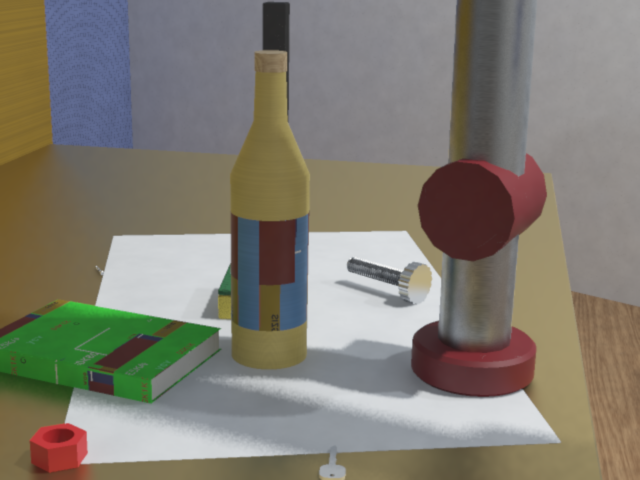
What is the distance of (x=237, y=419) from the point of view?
0.865 meters

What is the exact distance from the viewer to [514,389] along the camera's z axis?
92.1 centimetres

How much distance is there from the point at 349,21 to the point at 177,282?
2.985 metres

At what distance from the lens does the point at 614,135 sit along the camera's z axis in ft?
11.338

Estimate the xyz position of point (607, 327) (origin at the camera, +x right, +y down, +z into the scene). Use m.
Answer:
(0.965, 0.294, 3.338)

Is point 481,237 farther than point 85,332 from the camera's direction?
No

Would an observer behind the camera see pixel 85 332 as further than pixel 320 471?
Yes

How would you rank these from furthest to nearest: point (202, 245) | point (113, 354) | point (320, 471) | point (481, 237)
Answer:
point (202, 245), point (113, 354), point (481, 237), point (320, 471)

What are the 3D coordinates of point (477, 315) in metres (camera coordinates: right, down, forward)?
(0.145, 0.070, 0.917)

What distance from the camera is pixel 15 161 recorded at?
1.835 meters

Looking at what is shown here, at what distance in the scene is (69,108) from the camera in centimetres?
462.2

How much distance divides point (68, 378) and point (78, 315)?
122 mm

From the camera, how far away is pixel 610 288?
3.589 metres

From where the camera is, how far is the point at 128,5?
4781mm

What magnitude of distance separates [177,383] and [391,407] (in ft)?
0.664

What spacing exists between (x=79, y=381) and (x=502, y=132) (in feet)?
1.458

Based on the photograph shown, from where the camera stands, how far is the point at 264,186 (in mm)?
914

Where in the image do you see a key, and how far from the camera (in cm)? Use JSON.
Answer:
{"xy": [332, 468], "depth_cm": 78.2}

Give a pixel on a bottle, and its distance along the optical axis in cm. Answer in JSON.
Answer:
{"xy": [269, 230], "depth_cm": 92.6}
